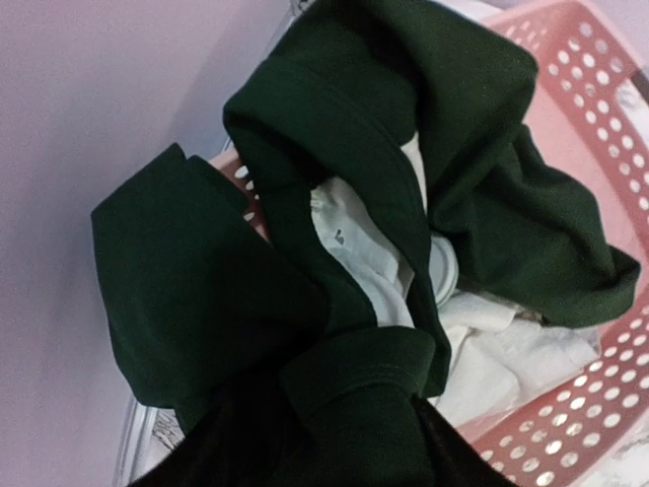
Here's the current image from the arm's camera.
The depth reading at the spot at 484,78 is 11.1 centimeters.
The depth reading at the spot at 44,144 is 11.3 centimeters.
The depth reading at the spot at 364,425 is 7.6 centimeters.
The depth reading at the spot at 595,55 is 14.4 centimeters.
